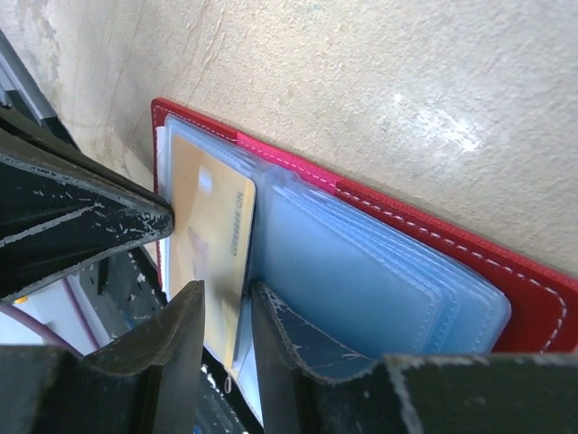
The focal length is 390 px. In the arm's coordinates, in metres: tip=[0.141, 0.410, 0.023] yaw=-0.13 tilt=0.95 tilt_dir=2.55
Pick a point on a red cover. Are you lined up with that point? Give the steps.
Red cover: pixel (555, 305)
Going straight down, the gripper lands at: (231, 290)
Gap right in the picture ≈ 0.088 m
Gap up in the picture ≈ 0.041 m (measured in the arm's xy plane; from this camera angle, the point appears below the landing spot)
Picture right, in the arm's axes = (cos(yaw), sin(yaw)) = (cos(-0.13), sin(-0.13)) = (0.992, -0.130)
Picture up, in the arm's axes = (-sin(yaw), cos(yaw)) = (0.130, 0.992)
Move = gap right * picture right + gap up * picture up = 0.088 * (0.992, -0.130) + 0.041 * (0.130, 0.992) = (0.093, 0.029) m
Goal = tip + move = (0.141, 0.410) + (0.093, 0.029) = (0.234, 0.439) m
Length of the move = sqrt(0.093^2 + 0.029^2) = 0.097 m
Lined up (within 0.02 m)? 0.097 >= 0.02, so no
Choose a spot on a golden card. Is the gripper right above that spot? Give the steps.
Golden card: pixel (212, 192)
Going straight down, the gripper lands at: (231, 290)
Gap right in the picture ≈ -0.012 m
Gap up in the picture ≈ 0.036 m
Picture right, in the arm's axes = (cos(yaw), sin(yaw)) = (cos(-0.13), sin(-0.13)) = (0.992, -0.130)
Picture up, in the arm's axes = (-sin(yaw), cos(yaw)) = (0.130, 0.992)
Move = gap right * picture right + gap up * picture up = -0.012 * (0.992, -0.130) + 0.036 * (0.130, 0.992) = (-0.007, 0.037) m
Goal = tip + move = (0.141, 0.410) + (-0.007, 0.037) = (0.134, 0.447) m
Length of the move = sqrt((-0.007)^2 + 0.037^2) = 0.038 m
Lined up (within 0.02 m)? 0.038 >= 0.02, so no
